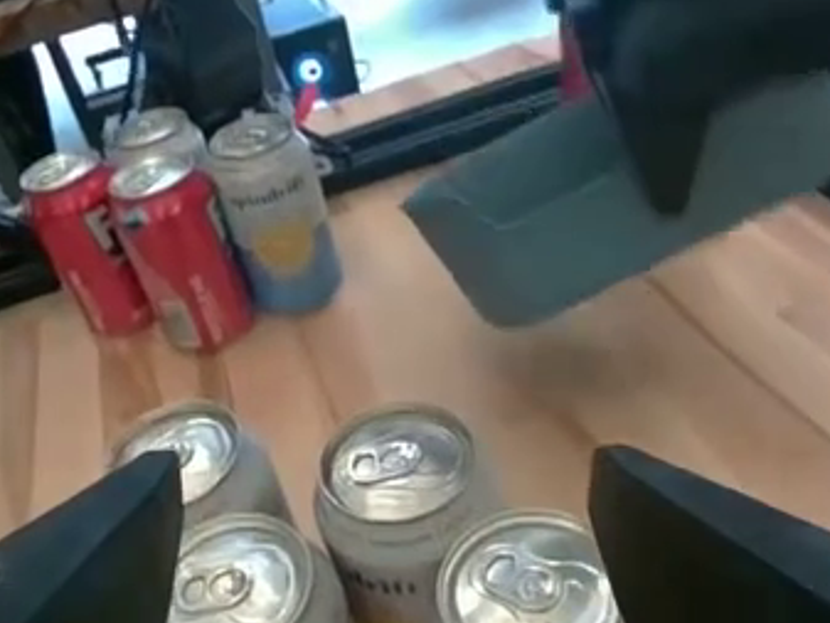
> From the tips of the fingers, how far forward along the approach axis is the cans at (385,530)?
Roughly 11.4 cm.
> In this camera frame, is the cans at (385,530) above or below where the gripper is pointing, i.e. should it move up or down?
Down, as the camera sees it.
